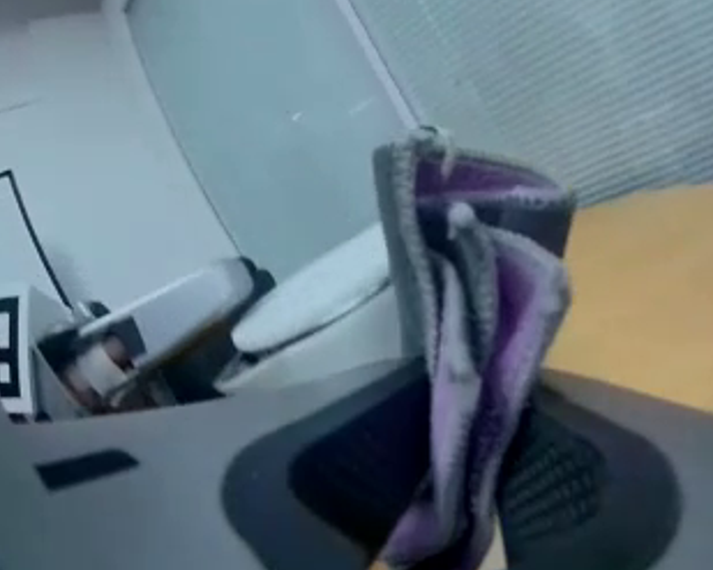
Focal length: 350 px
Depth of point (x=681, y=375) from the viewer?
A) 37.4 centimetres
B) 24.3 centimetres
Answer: B) 24.3 centimetres
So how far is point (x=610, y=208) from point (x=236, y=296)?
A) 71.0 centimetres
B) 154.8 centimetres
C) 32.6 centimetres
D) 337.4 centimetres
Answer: A) 71.0 centimetres
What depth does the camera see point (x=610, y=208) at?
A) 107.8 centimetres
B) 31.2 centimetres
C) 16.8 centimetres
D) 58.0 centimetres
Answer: D) 58.0 centimetres
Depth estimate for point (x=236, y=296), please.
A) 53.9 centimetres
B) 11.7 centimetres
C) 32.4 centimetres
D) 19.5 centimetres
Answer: D) 19.5 centimetres
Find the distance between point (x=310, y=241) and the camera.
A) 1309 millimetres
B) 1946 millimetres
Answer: A) 1309 millimetres
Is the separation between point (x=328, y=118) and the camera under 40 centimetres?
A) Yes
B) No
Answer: B) No
